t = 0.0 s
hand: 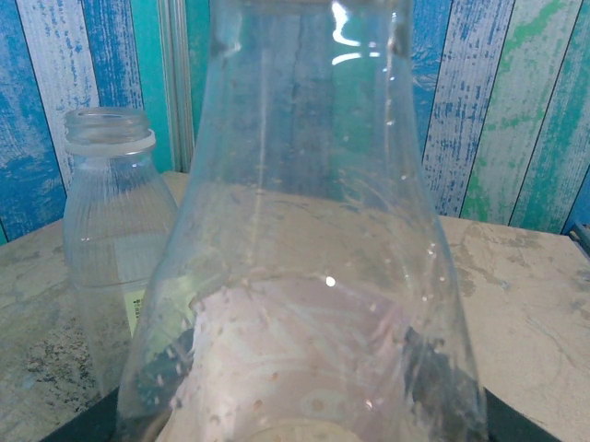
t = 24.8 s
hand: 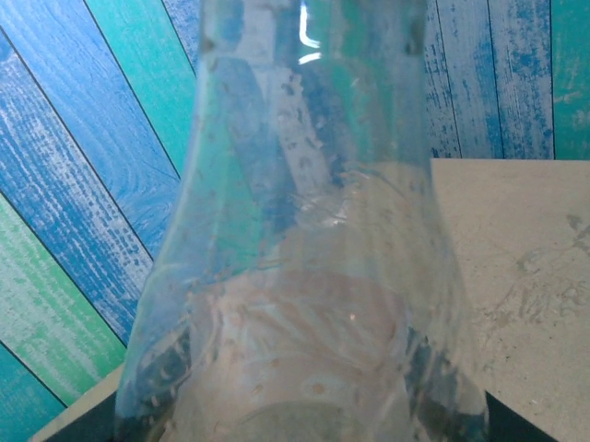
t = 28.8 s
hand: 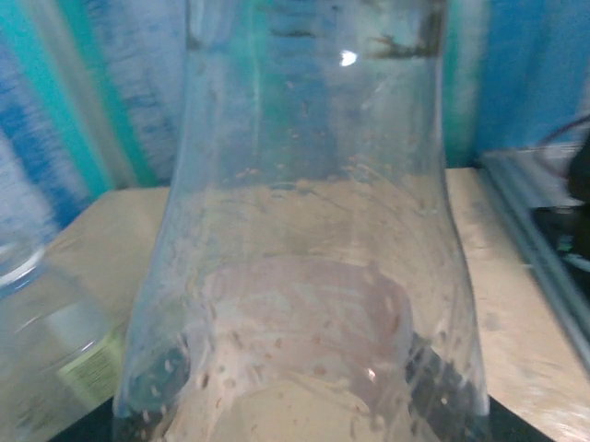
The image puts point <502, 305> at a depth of 37 cm.
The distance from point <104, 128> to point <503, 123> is 76 cm.
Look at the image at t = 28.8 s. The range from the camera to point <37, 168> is 61 cm.
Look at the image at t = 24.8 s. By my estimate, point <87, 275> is 46 cm from the camera.
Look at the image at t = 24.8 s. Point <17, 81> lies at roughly 40 cm from the camera.
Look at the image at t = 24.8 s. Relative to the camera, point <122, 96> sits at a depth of 47 cm.
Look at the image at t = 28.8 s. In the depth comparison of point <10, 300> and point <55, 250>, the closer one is point <10, 300>.
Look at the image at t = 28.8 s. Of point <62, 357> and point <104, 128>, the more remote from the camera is point <104, 128>.
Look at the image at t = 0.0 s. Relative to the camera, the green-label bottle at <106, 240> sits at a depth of 17 cm.
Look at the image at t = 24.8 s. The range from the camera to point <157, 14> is 48 cm.
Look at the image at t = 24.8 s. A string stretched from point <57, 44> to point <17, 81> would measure 6 cm.
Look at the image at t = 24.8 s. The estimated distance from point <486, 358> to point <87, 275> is 47 cm.
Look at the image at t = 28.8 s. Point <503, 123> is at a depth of 62 cm.
